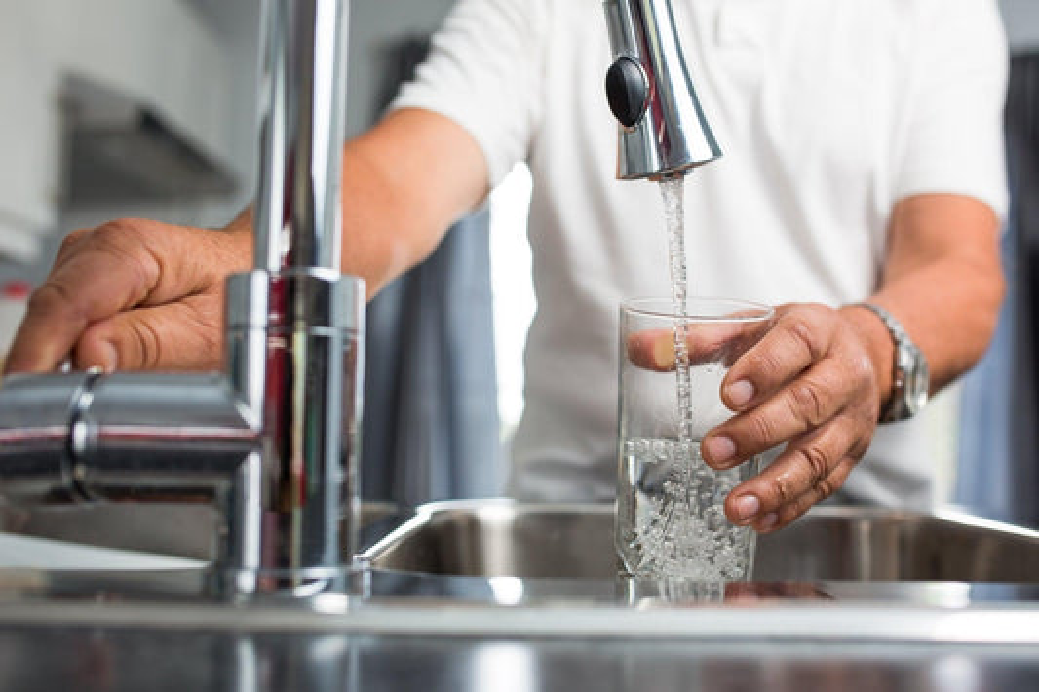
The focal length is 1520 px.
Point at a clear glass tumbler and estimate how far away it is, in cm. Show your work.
Pixel: (673, 437)
Edges: (675, 577), (691, 299)
Apparent span = sqrt((691 - 675)**2 + (577 - 299)**2) = 278 px
Real span ~ 13.3 cm
Depth = focal length * real span / apparent span = 1520 * 13.3 / 278 = 72.7 cm
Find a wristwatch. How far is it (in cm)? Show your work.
Pixel: (903, 371)
Edges: (889, 312), (911, 416)
Apparent span = sqrt((911 - 889)**2 + (416 - 312)**2) = 106 px
Real span ~ 6.2 cm
Depth = focal length * real span / apparent span = 1520 * 6.2 / 106 = 88.9 cm
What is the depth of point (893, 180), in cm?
117.9
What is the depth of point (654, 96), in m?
0.637
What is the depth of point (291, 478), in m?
0.561
